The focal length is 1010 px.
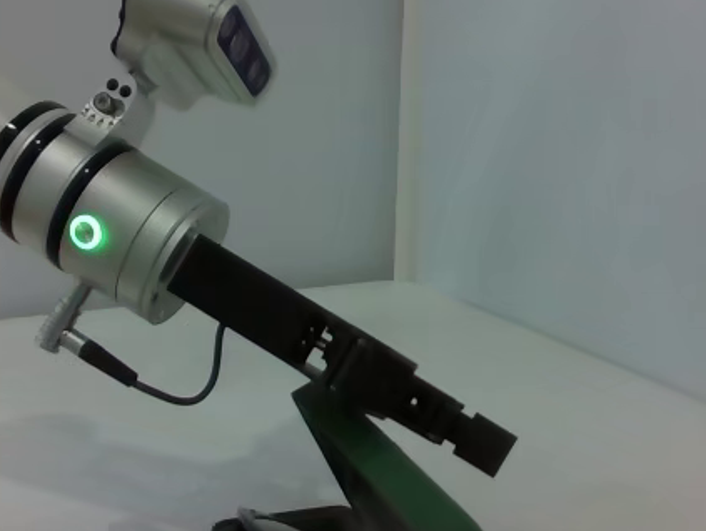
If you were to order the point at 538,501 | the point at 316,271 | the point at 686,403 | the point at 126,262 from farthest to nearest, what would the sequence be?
the point at 316,271 > the point at 686,403 > the point at 538,501 > the point at 126,262

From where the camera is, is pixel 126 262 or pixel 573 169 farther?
pixel 573 169

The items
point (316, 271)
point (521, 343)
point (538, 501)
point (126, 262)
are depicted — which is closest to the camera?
point (126, 262)

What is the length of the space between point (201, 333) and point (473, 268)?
0.235 metres

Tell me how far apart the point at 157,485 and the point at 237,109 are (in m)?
0.402

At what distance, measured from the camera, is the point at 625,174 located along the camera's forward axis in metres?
0.682

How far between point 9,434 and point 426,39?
18.92 inches

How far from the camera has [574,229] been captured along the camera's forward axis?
2.400ft

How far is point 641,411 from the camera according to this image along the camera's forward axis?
0.632m

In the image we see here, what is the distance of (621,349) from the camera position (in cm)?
70.8

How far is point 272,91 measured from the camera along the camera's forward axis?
2.769 feet

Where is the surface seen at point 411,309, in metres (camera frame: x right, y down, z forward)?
(0.049, 0.037, 0.851)

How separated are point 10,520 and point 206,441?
127 millimetres

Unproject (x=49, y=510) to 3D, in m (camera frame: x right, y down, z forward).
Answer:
(-0.145, 0.117, 0.479)

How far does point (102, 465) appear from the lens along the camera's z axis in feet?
1.743

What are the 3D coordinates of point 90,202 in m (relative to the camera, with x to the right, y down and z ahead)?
(-0.095, -0.023, 0.367)

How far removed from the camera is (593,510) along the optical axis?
1.627 feet

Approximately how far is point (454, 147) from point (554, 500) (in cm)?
40.2

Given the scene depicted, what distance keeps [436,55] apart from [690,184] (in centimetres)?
28.5

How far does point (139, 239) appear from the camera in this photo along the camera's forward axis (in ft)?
1.196

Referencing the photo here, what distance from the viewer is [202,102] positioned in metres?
0.817

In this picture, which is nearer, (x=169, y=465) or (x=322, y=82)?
(x=169, y=465)

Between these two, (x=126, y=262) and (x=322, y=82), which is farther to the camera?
(x=322, y=82)
